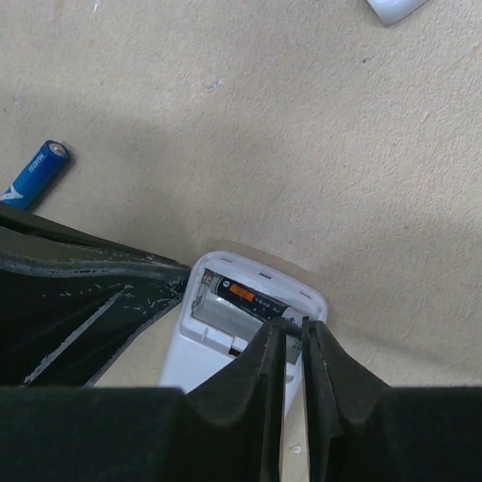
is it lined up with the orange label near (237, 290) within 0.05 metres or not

yep

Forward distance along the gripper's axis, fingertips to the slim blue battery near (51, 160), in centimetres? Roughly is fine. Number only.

6

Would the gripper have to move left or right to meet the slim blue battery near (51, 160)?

left

